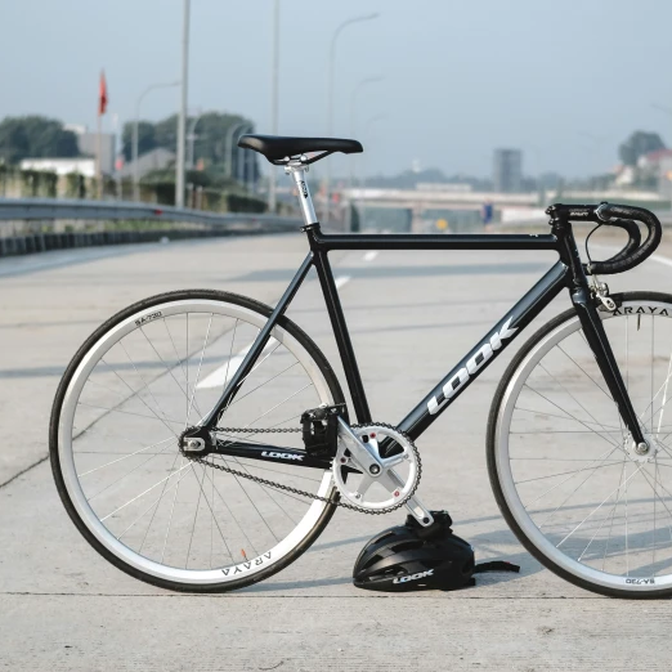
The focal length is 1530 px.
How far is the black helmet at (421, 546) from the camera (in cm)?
436.7
